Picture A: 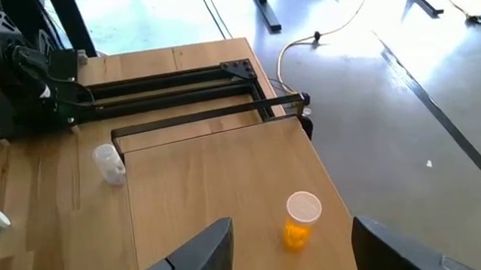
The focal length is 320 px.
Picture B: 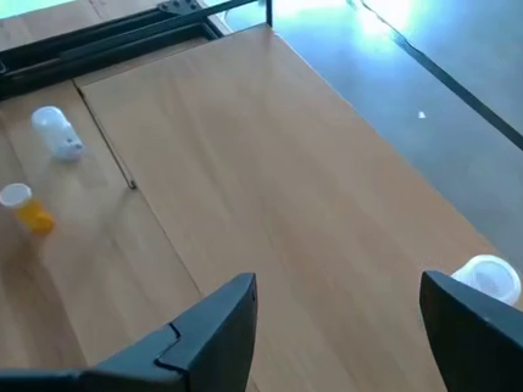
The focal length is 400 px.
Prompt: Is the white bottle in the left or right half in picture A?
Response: left

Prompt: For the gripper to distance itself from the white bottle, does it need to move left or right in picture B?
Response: left

